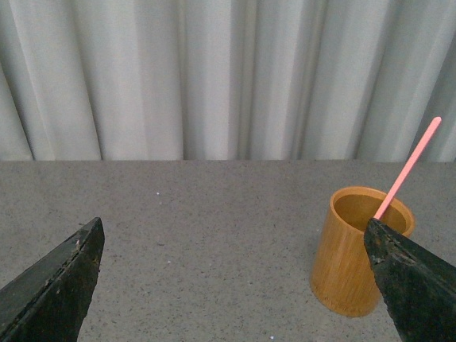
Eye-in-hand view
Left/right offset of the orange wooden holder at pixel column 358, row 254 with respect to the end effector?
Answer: 14.8 cm to the right
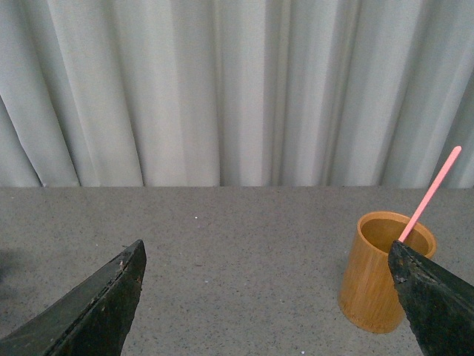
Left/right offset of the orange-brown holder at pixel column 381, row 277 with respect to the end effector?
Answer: 14.7 cm to the right
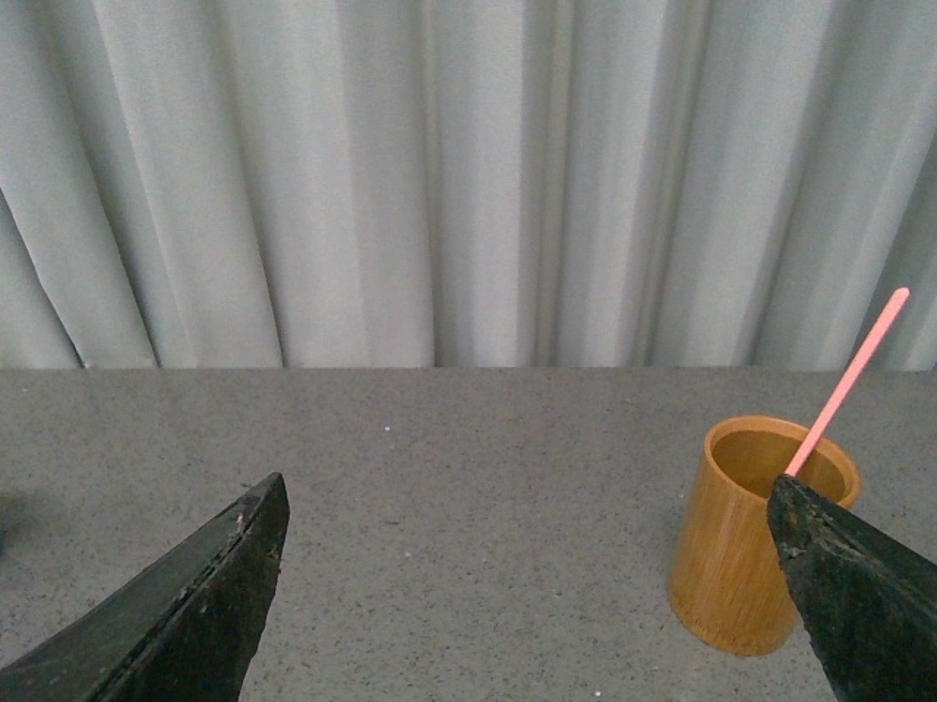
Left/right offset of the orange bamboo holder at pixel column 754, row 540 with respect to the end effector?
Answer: 14.7 cm to the right
